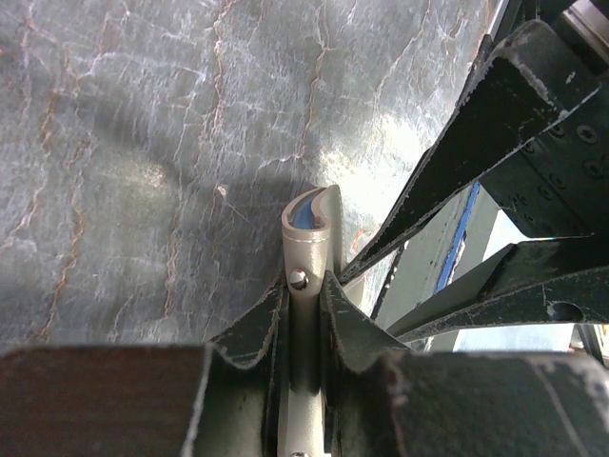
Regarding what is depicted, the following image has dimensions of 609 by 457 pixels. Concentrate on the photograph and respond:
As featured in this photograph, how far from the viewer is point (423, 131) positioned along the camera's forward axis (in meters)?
0.24

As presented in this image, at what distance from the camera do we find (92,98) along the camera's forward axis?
0.359 ft

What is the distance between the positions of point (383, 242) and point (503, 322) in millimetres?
50

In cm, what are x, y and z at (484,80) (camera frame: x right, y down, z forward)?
(4.2, -3.6, 8.9)

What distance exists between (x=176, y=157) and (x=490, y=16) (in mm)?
284

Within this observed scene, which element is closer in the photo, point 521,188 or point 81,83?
point 81,83

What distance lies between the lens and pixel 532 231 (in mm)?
157

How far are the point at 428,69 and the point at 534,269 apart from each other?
162mm

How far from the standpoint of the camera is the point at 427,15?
0.23 meters

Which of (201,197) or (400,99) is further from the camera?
(400,99)

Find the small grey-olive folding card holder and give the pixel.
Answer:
[306,243]

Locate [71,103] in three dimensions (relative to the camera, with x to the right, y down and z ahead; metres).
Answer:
(-0.068, -0.036, 0.106)

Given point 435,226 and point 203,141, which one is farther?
point 435,226

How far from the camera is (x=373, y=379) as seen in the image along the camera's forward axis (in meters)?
0.04

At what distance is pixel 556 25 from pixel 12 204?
0.470 feet

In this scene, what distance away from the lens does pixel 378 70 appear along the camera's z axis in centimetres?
20.1

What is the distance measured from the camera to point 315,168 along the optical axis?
0.578 feet

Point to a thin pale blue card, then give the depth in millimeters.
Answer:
[303,211], 133 millimeters

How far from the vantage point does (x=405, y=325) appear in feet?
0.53
